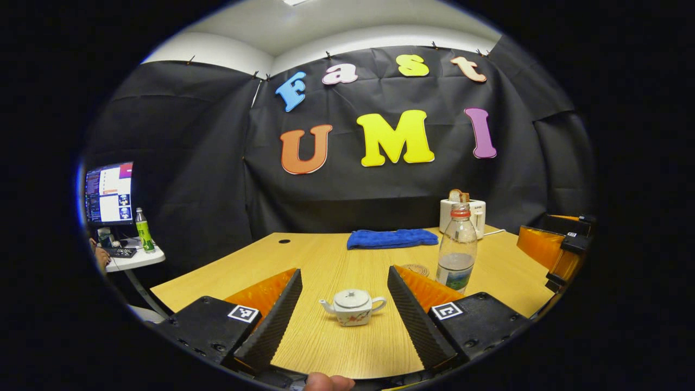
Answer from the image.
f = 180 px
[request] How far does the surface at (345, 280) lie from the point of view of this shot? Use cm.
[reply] The depth is 37 cm.
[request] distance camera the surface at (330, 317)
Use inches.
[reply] Depth: 9 in.
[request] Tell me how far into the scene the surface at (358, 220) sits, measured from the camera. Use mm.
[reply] The surface at (358, 220) sits about 780 mm away.
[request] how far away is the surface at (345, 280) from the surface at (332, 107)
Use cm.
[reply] Just about 92 cm.
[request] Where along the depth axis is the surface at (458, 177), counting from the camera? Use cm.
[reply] 65 cm or so.
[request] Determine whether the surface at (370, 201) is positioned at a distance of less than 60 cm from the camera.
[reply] No.
